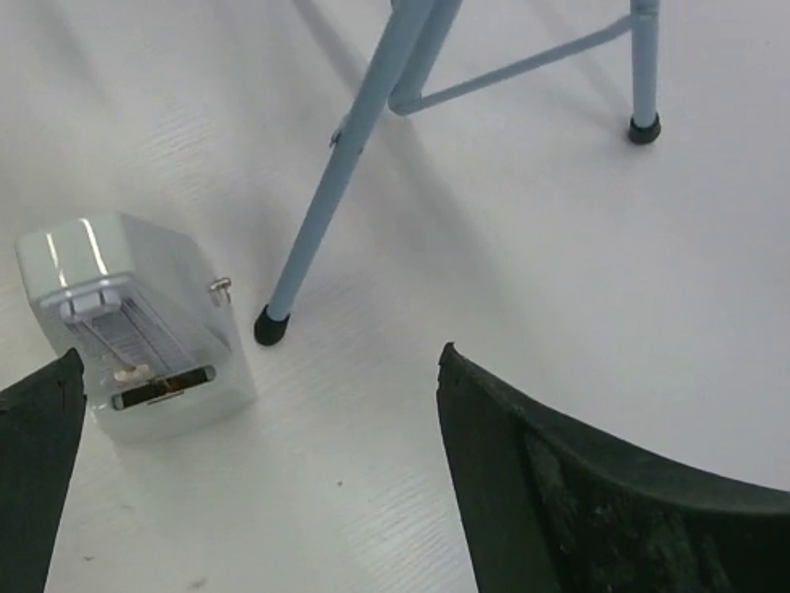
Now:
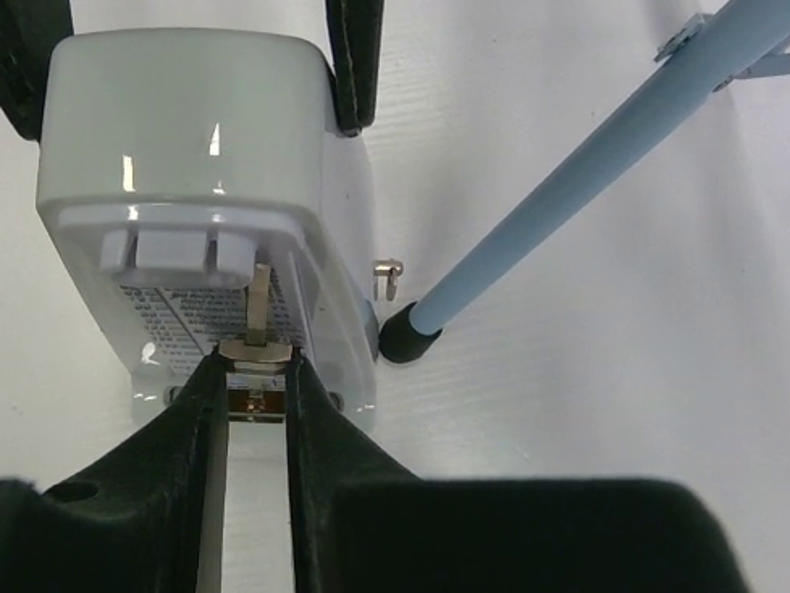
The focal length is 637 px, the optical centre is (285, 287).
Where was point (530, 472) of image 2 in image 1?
[372, 381]
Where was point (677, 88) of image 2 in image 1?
[343, 157]
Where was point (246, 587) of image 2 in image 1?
[225, 521]
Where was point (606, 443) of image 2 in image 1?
[408, 347]
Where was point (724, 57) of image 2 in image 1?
[354, 141]
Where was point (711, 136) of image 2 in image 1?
[407, 146]
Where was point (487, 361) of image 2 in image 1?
[324, 324]
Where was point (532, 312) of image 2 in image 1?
[340, 285]
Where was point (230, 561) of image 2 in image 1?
[209, 510]
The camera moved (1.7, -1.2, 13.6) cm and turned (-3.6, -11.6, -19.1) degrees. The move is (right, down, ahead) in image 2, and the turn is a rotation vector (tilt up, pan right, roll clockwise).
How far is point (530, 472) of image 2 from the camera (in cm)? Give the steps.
Match in image 1: (372, 381)
Lens distortion: small
Without the rotation = (372, 381) rotated by (3.6, 11.6, 19.1) degrees = (474, 390)
Shift in y = 390 - 472 = -82 px
Pixels from centre = 390 - 287 = 103 px
Depth = (focal length * move down - pixels from centre * move ahead) / shift = (637 * (-1.2) - 103 * 13.6) / (-82) = (-764.4 - 1400.8) / (-82) = -2165.2 / (-82) = 26.4 cm
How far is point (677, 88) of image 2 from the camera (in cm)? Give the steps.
Match in image 1: (343, 157)
Lens distortion: small
Without the rotation = (343, 157) rotated by (3.6, 11.6, 19.1) degrees = (526, 158)
Shift in x = 526 - 677 = -151 px
Pixels from centre = 526 - 285 = 241 px
Depth = (focal length * move right - pixels from centre * move ahead) / shift = (637 * 1.7 - 241 * 13.6) / (-151) = (1082.9 - 3277.6) / (-151) = -2194.7 / (-151) = 14.5 cm
